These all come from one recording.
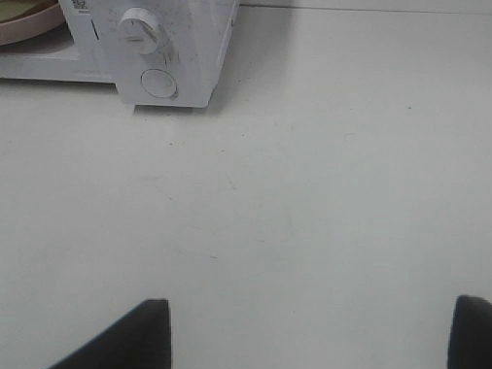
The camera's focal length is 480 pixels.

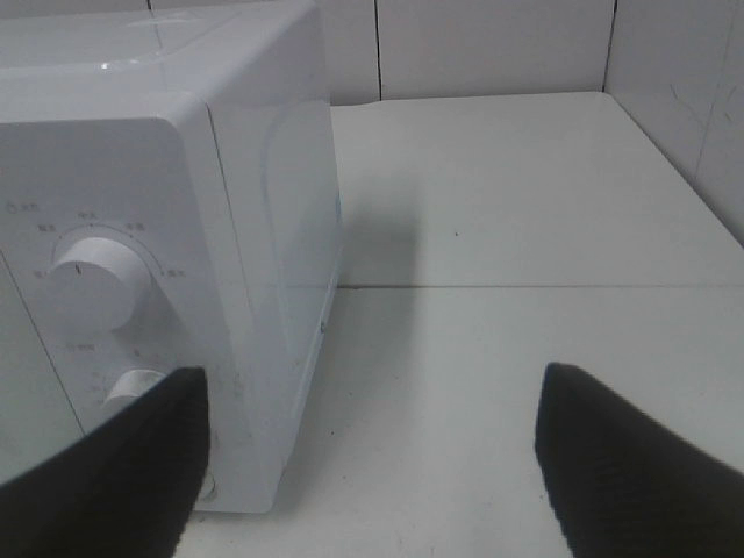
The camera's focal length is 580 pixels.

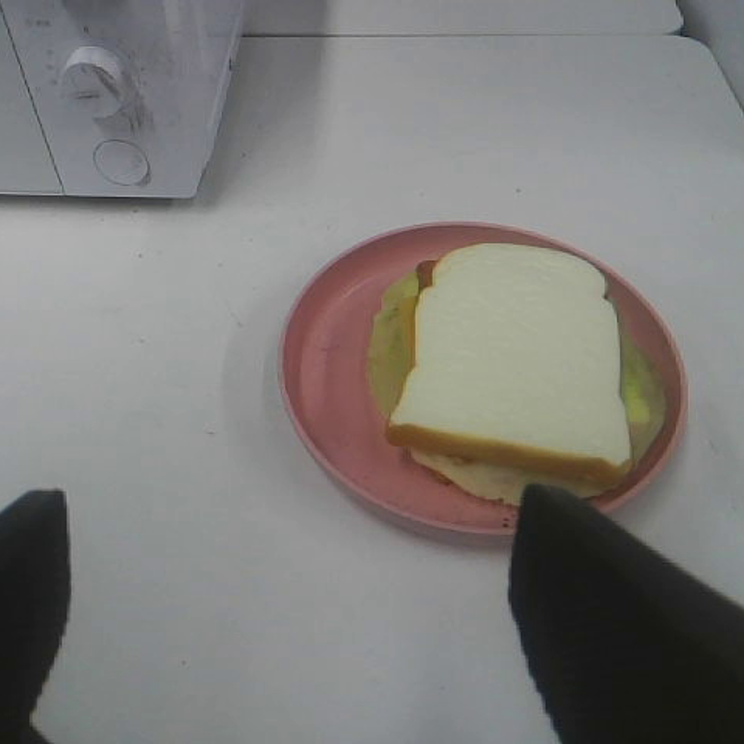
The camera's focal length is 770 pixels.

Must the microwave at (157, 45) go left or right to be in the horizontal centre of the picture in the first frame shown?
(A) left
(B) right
(B) right
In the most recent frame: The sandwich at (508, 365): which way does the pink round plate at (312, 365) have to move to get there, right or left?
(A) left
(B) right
(B) right
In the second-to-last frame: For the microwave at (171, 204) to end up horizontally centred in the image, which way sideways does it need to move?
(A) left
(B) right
(B) right
